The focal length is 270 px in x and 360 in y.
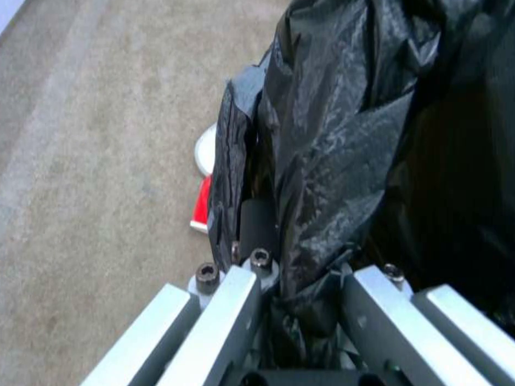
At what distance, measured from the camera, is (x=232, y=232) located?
0.415 feet

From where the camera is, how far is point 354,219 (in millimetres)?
87

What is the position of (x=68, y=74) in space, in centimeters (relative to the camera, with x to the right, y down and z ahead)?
(-47.8, -22.4, 66.1)

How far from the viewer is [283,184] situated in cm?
9.3

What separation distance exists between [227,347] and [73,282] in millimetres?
464

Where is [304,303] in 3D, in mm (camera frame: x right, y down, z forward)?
(15, 27, 87)

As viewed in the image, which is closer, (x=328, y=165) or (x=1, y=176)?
(x=328, y=165)

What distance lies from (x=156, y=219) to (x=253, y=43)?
0.562 metres

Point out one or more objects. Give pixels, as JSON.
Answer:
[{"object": "red packet", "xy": [202, 207]}]

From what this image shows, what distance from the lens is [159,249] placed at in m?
0.470

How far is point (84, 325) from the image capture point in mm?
394

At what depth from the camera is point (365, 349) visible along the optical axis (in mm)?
84

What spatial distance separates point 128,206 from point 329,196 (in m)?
0.498

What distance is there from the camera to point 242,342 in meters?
0.079

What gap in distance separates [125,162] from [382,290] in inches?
22.48

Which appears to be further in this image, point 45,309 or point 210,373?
point 45,309

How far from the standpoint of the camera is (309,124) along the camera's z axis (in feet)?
0.281

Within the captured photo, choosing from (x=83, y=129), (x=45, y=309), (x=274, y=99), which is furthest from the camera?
(x=83, y=129)
